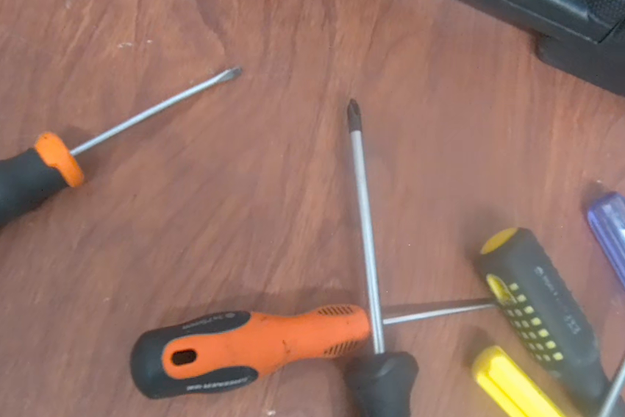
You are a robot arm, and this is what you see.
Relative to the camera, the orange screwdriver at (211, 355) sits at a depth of 16.6 cm.
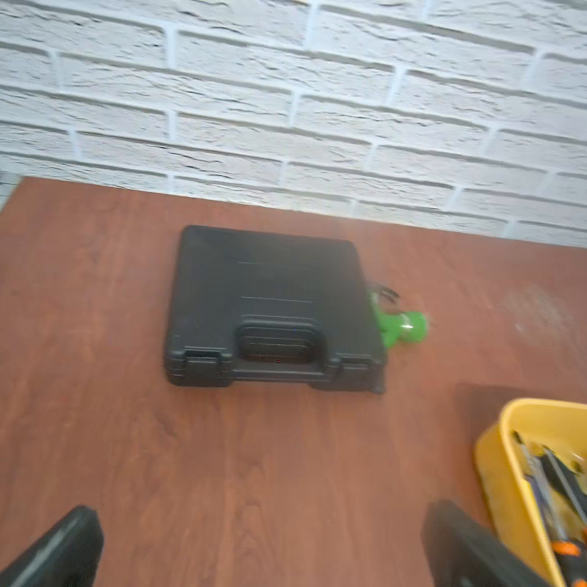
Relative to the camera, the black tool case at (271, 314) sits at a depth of 37.0 cm.
